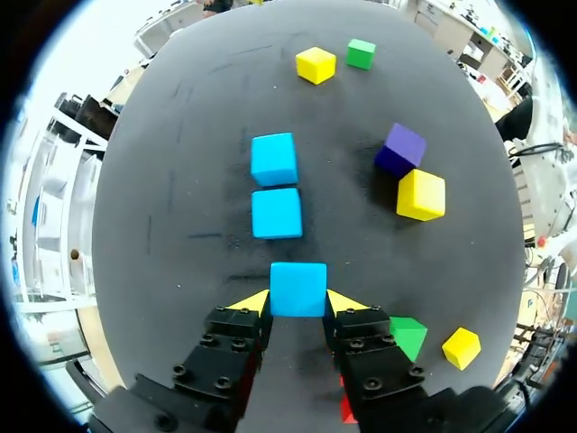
<question>Check whether the worktop at (180,198) lies at a greater depth than the blue cube at (297,289). Answer yes or no.</question>
<answer>yes</answer>
<question>By how much does the camera's distance to the point at (239,261) exceed its distance to the point at (239,328) in metres? Roughly is fine.</question>
<answer>~0.08 m</answer>
<question>What's the distance from my viewpoint to the point at (296,301) in metres? Roughly is fine.</question>
<answer>~0.09 m</answer>
<question>In terms of depth, which comes first from the camera: the point at (268,253) or the point at (225,321)?</question>
<answer>the point at (225,321)</answer>
<question>Using depth, how far is the blue cube at (297,289) from the worktop at (180,198) in metres? Roughly is fine.</question>
<answer>~0.15 m</answer>
<question>What's the camera depth reading for the point at (254,256) in metres? Roughly is fine.</question>
<answer>~0.15 m</answer>
